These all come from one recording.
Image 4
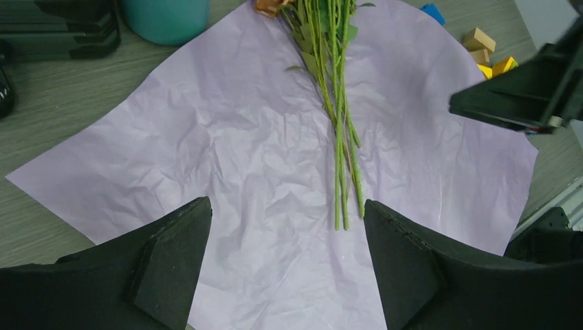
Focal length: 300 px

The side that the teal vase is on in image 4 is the left.
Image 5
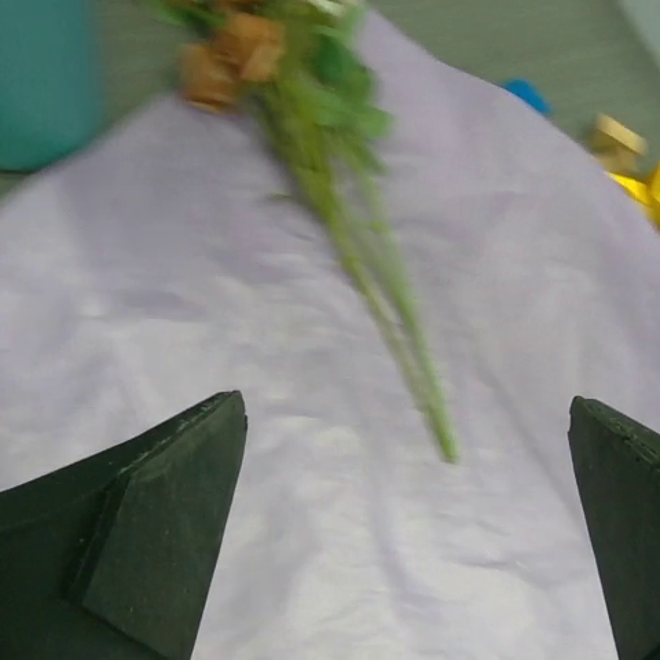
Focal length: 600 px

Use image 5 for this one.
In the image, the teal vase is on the left.
